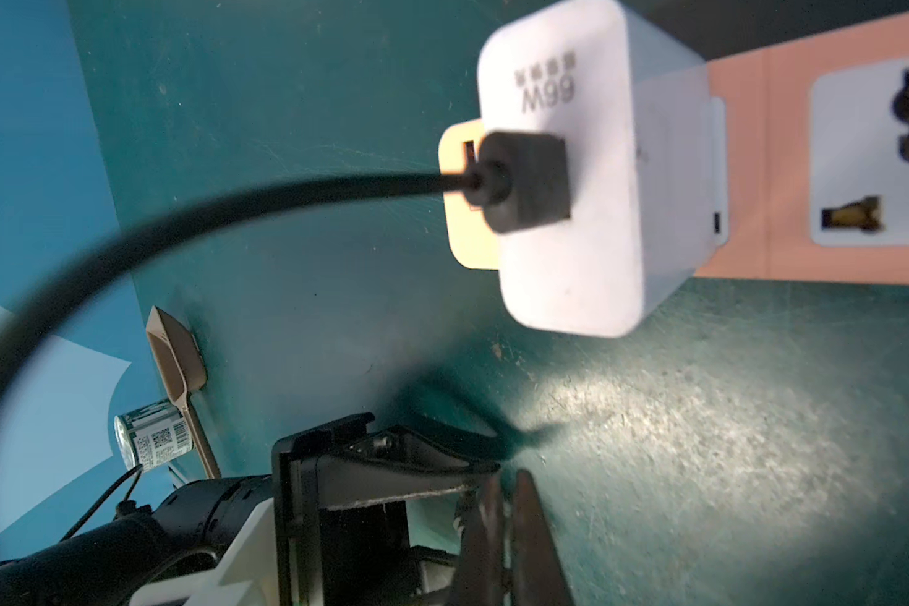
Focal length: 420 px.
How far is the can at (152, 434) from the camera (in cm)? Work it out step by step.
True span ≈ 7.1 cm
Edges: (143, 407), (162, 464)
Apparent span = √((162 − 143)² + (464 − 407)²) = 60 px
Distance = focal length × true span ÷ apparent span = 420 × 7.1 ÷ 60 = 49.7 cm
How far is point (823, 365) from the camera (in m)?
0.12
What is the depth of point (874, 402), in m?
0.11
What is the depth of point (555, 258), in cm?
7.3
